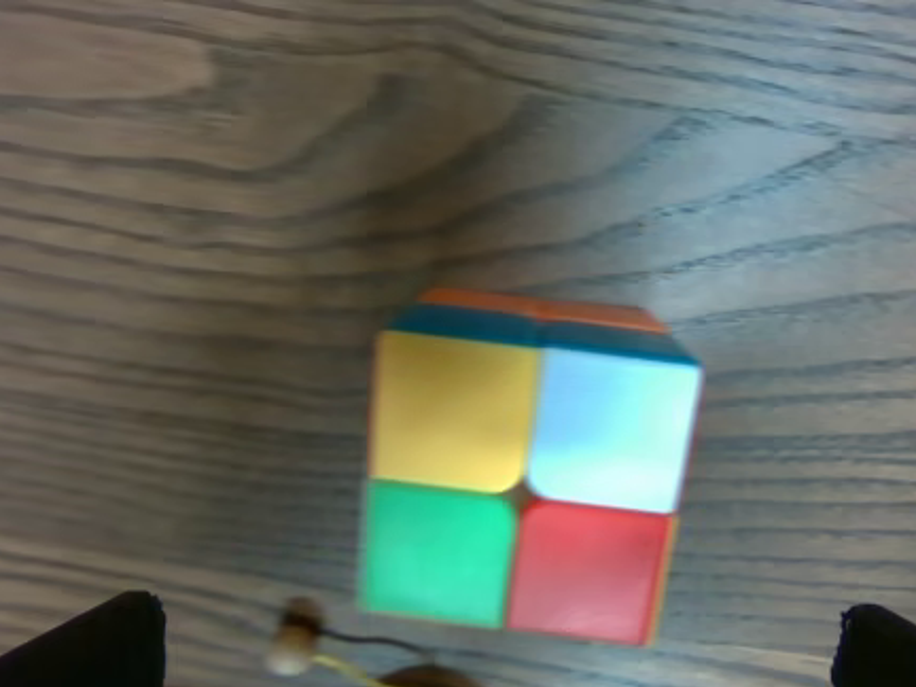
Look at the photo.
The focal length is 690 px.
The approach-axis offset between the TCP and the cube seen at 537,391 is 0.9 in.
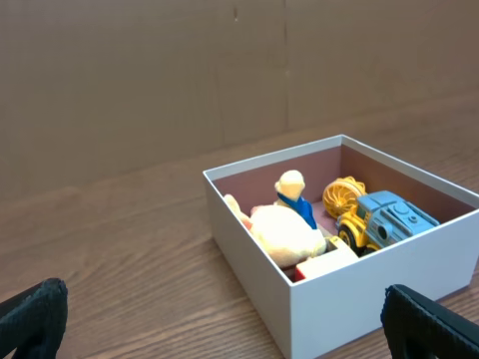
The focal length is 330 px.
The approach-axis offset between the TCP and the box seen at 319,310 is 3.6 in.
